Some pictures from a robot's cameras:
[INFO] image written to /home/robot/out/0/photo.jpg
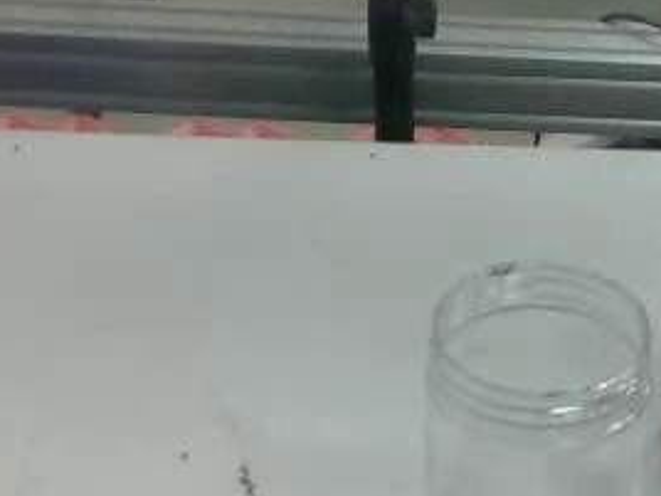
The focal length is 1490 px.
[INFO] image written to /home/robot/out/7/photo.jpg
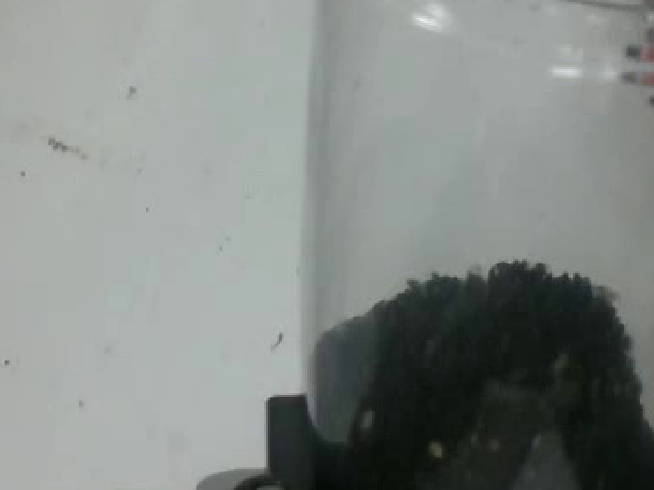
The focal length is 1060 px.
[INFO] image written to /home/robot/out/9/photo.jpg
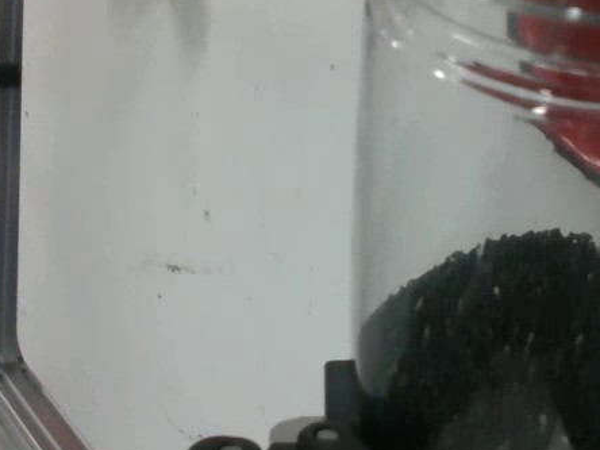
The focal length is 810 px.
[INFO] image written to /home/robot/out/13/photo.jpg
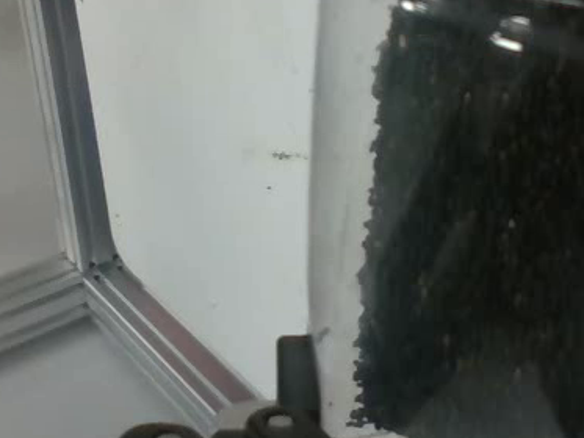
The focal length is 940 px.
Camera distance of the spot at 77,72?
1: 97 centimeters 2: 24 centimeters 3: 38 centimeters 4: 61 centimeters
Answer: 1
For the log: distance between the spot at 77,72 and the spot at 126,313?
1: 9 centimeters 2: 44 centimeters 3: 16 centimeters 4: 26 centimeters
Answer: 4
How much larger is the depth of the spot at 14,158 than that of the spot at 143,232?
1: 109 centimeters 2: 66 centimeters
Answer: 2
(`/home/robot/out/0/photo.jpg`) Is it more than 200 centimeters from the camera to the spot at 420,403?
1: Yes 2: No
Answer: 2
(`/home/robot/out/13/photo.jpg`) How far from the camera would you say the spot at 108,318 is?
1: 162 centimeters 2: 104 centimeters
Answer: 2
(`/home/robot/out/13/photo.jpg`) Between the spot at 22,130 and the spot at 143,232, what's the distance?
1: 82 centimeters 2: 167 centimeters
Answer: 1
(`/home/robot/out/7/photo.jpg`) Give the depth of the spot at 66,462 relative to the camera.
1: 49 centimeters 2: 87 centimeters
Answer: 1
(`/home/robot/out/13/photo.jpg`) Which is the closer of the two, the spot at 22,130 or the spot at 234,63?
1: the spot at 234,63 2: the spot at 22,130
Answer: 1
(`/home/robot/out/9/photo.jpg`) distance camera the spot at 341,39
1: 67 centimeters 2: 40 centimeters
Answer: 2
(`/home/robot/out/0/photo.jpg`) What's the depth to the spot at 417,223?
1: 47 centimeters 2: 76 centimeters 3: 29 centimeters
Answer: 2
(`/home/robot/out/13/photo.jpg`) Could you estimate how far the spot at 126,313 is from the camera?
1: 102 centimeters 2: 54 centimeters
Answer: 1
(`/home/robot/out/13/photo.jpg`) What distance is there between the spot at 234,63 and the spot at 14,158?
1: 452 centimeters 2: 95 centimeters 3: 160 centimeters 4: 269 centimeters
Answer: 2
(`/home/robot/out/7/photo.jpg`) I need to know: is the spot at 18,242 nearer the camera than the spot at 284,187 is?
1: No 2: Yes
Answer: 1
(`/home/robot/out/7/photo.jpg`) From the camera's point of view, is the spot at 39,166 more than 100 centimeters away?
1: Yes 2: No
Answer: 2
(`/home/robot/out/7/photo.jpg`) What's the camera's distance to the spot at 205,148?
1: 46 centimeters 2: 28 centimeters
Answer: 1
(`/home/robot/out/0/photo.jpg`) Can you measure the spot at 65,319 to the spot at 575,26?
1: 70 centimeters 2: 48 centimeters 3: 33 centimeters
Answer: 2
